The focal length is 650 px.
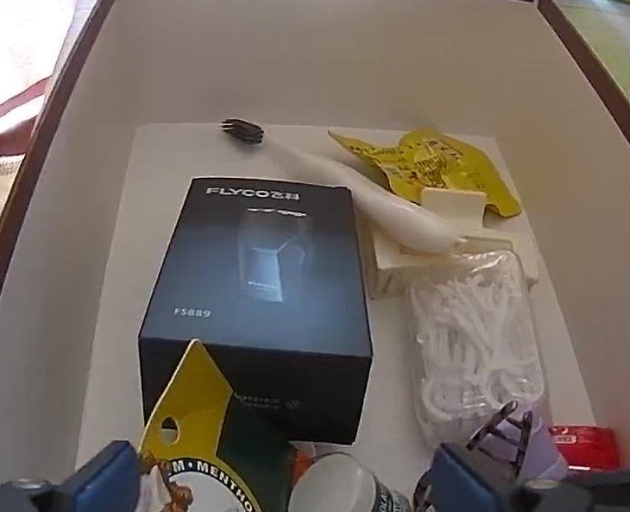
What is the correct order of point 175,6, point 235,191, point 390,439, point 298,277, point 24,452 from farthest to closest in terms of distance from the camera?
point 175,6, point 235,191, point 390,439, point 298,277, point 24,452

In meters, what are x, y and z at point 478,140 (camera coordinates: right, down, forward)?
(0.110, -0.078, 0.419)

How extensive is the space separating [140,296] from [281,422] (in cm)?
11.9

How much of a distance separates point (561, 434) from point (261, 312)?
13.6 centimetres

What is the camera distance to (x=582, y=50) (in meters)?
0.299

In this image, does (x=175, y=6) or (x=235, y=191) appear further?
(x=175, y=6)

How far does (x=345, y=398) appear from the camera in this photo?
0.715 feet

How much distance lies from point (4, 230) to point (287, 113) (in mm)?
246

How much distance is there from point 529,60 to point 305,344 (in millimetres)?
245

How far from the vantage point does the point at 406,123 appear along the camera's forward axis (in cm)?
41.2

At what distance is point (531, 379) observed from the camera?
25.1 cm

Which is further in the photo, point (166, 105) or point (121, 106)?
point (166, 105)

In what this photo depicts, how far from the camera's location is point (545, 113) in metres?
0.343

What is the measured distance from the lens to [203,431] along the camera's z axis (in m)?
0.192

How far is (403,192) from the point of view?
1.058 ft

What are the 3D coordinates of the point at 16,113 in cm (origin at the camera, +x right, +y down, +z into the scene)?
(-80.6, -39.8, 158.9)

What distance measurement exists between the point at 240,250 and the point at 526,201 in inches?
8.00

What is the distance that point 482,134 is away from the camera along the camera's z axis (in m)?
0.421

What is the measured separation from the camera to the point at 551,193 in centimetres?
34.2

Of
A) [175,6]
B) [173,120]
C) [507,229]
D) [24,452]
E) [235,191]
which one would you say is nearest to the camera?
[24,452]

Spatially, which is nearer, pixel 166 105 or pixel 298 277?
pixel 298 277

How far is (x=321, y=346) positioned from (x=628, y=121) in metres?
0.172

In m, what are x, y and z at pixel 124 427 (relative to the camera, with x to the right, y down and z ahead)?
(-0.081, 0.073, 0.260)
